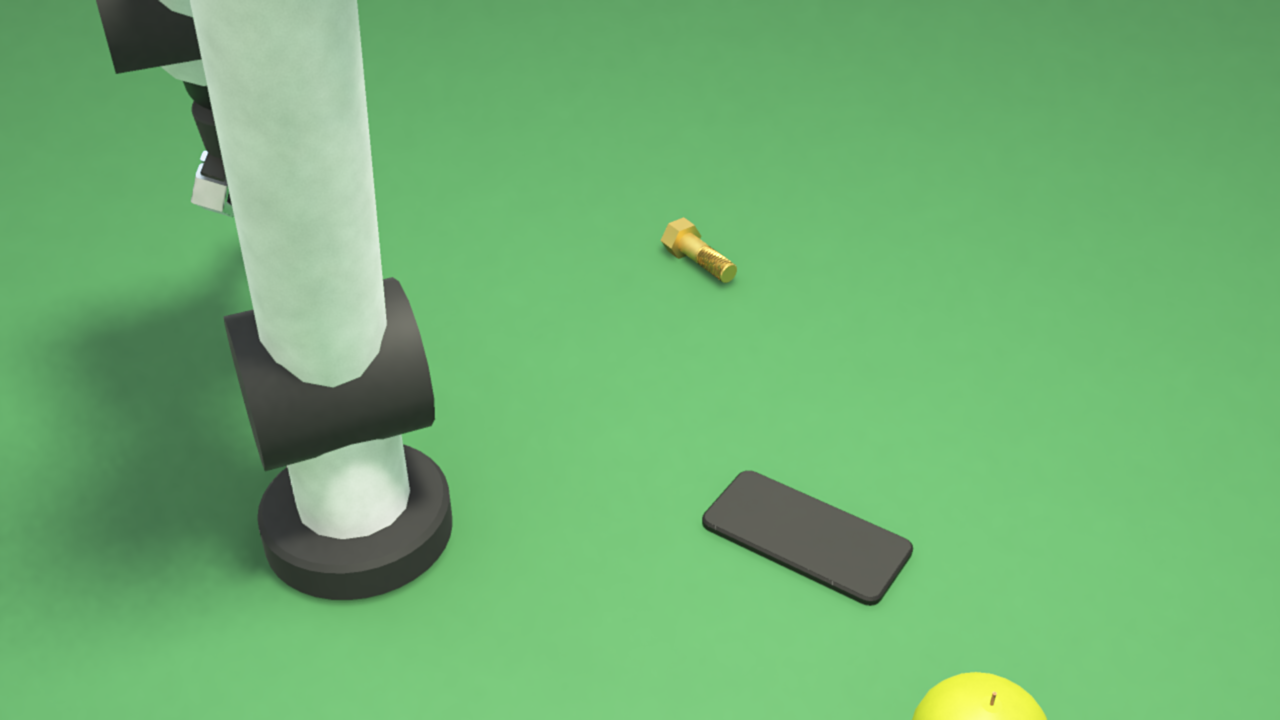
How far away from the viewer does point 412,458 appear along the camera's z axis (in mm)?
956

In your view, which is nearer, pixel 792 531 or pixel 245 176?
pixel 245 176

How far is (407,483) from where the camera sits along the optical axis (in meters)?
0.92

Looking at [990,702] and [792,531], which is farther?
[792,531]

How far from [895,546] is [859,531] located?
0.092ft

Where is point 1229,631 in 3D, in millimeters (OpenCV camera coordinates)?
(398, 183, 875)

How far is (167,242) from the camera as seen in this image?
124.5cm

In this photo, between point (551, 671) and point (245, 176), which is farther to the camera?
point (551, 671)

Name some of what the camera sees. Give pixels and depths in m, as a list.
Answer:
- bolt [692, 247]: 1.200 m

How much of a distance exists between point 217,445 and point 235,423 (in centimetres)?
2.7

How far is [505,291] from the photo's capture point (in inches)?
46.56

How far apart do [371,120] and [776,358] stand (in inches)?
23.33

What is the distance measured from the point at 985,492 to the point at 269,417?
20.71 inches

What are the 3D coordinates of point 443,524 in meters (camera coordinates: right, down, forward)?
(-0.139, 0.116, 0.915)

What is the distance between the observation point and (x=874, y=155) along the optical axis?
137.9cm

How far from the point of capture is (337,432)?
81.9 centimetres

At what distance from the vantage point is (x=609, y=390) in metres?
1.07

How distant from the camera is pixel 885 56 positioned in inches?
61.72
